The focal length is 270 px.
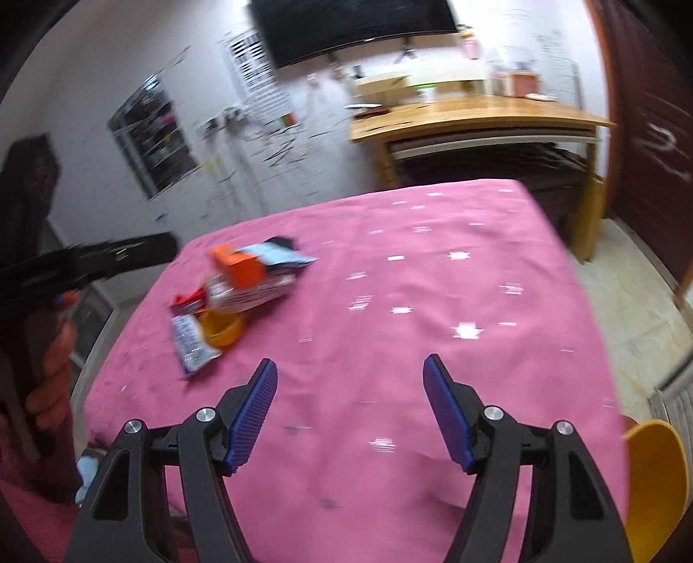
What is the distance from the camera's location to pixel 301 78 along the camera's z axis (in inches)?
40.37

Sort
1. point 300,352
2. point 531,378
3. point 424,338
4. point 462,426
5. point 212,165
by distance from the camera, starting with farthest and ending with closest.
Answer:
1. point 212,165
2. point 300,352
3. point 424,338
4. point 531,378
5. point 462,426

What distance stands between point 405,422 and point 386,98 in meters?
1.47

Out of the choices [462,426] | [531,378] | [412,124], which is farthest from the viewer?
[412,124]

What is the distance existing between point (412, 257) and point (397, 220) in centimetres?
6.9

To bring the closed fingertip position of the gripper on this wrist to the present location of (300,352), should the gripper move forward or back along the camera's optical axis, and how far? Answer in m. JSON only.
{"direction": "forward", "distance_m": 0.065}

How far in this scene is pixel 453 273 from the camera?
0.666ft

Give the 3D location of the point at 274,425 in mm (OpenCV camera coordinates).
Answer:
(-48, 86, 156)

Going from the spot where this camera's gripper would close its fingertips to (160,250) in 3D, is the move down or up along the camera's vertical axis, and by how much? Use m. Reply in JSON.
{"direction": "up", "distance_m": 0.063}

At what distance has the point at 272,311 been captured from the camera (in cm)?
23.8

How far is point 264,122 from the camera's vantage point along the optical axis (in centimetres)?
119.5

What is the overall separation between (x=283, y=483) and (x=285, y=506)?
1.5cm

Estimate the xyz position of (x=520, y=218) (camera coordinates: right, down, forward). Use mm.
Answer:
(177, -79, 223)

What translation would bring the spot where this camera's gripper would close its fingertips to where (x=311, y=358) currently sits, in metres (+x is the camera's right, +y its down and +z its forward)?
(-0.027, 0.009, 0.058)

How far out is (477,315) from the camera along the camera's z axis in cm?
16.9

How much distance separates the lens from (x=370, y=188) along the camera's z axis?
1.50 metres

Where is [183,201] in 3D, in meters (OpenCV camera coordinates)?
(-1.143, -0.653, 1.518)

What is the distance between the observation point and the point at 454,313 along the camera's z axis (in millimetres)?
177

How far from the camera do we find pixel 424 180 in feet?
3.11

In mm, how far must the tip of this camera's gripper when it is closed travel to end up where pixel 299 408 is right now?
58

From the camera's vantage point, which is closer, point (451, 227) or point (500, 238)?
point (500, 238)

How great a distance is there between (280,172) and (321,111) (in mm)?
440

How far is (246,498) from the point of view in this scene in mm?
120

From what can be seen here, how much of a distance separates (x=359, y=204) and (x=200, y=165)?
1.55 meters

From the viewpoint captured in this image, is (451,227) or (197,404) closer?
(197,404)

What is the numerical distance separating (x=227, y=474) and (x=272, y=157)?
62.90 inches

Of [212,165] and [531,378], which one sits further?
[212,165]
